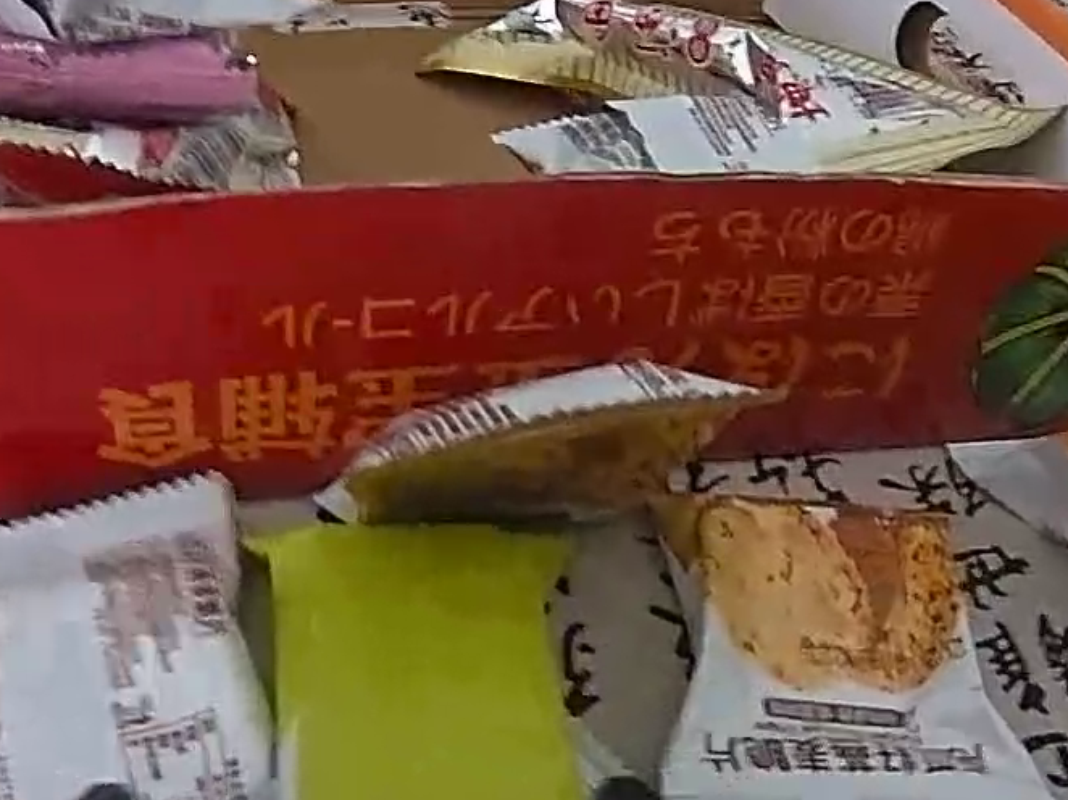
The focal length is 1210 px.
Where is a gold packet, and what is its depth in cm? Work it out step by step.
Pixel: (536, 452)
Edges: (331, 484), (728, 420)
Size in the image = √((728 − 331)² + (484 − 420)²) = 402 px
Real size ≈ 5.9 cm
Depth = focal length × real size / size in the image = 1210 × 5.9 / 402 = 17.8 cm
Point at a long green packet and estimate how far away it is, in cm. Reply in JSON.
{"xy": [431, 758], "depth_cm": 14.5}
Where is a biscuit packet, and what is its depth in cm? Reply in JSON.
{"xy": [834, 678], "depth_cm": 18.7}
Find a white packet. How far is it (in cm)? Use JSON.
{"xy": [84, 678], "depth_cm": 18.3}
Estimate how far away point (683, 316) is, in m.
0.202
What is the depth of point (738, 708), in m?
0.182
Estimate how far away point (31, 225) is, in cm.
17.1
